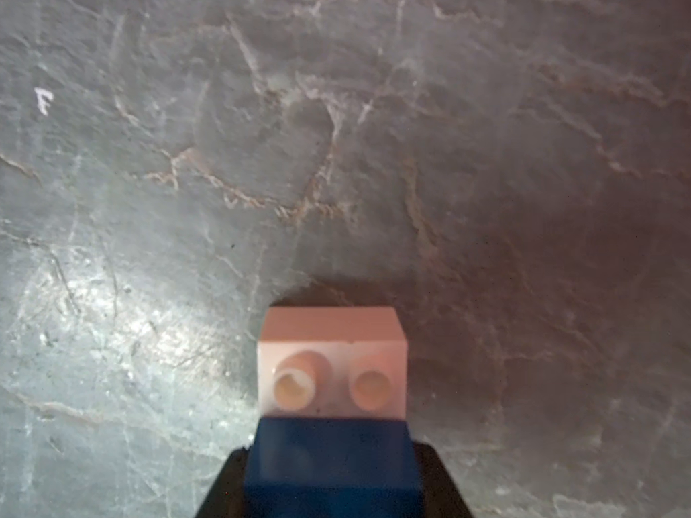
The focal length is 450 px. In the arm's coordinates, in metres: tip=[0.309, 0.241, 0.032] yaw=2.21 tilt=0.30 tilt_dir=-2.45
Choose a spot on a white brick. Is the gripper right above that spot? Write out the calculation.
White brick: at (331, 356)
Going straight down, the gripper lands at: (322, 478)
Gap right in the picture ≈ 0.001 m
Gap up in the picture ≈ 0.024 m
Picture right, in the arm's axes = (cos(yaw), sin(yaw)) = (cos(2.21), sin(2.21)) = (-0.597, 0.803)
Picture up, in the arm's axes = (-sin(yaw), cos(yaw)) = (-0.803, -0.597)
Move = gap right × picture right + gap up × picture up = 0.001 × (-0.597, 0.803) + 0.024 × (-0.803, -0.597) = (-0.020, -0.014) m
Goal = tip + move = (0.309, 0.241) + (-0.020, -0.014) = (0.289, 0.227) m
Length of the move = √((-0.020)² + (-0.014)²) = 0.024 m
Lined up (within 0.02 m)? 0.024 ≥ 0.02, so no
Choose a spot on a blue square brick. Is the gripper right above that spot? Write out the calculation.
Blue square brick: at (331, 508)
Going straight down, the gripper lands at: (322, 478)
Gap right in the picture ≈ 0.002 m
Gap up in the picture ≈ 0.006 m (as if seen from straight overhead; perspective puts the point's pixel below the landing spot)
Picture right, in the arm's axes = (cos(yaw), sin(yaw)) = (cos(2.21), sin(2.21)) = (-0.597, 0.803)
Picture up, in the arm's axes = (-sin(yaw), cos(yaw)) = (-0.803, -0.597)
Move = gap right × picture right + gap up × picture up = 0.002 × (-0.597, 0.803) + 0.006 × (-0.803, -0.597) = (-0.006, -0.002) m
Goal = tip + move = (0.309, 0.241) + (-0.006, -0.002) = (0.303, 0.239) m
Length of the move = √((-0.006)² + (-0.002)²) = 0.006 m
Lined up (within 0.02 m)? 0.006 < 0.02, so yes
